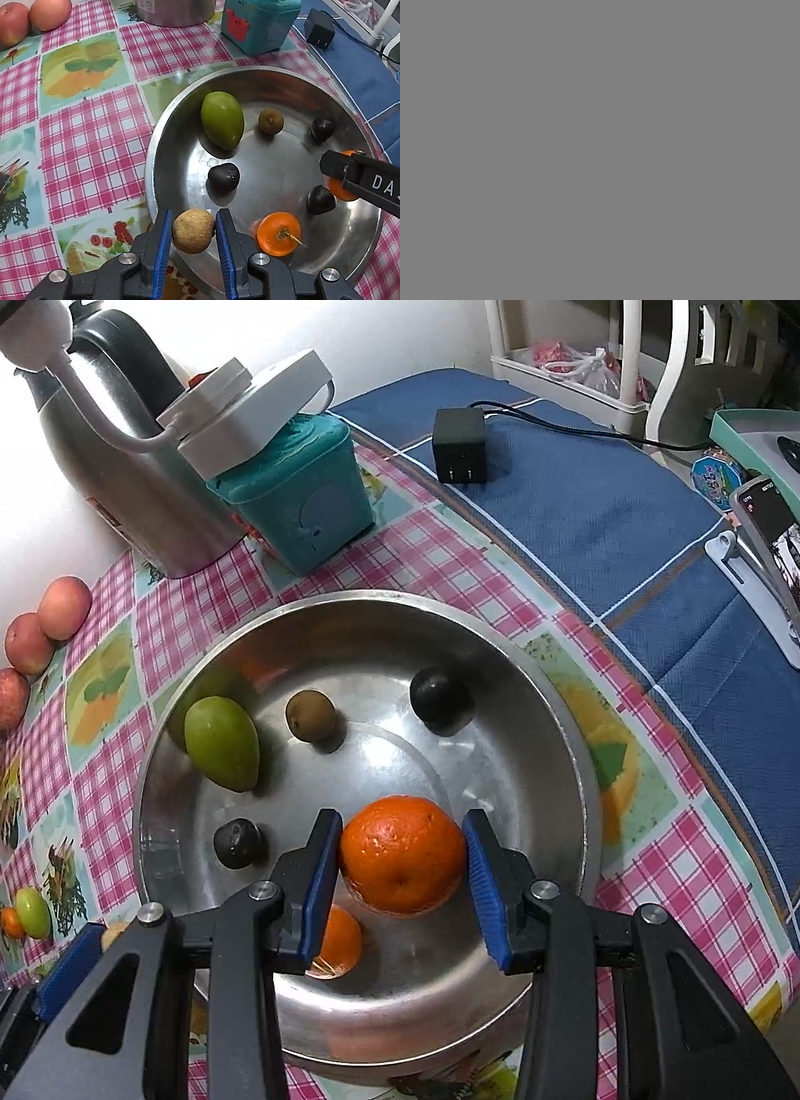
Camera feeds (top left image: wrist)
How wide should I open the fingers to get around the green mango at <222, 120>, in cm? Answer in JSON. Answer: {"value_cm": 3.9}
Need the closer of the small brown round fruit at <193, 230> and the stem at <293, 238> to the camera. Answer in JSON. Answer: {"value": "small brown round fruit"}
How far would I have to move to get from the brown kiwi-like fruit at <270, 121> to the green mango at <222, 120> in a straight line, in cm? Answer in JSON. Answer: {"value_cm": 5.1}
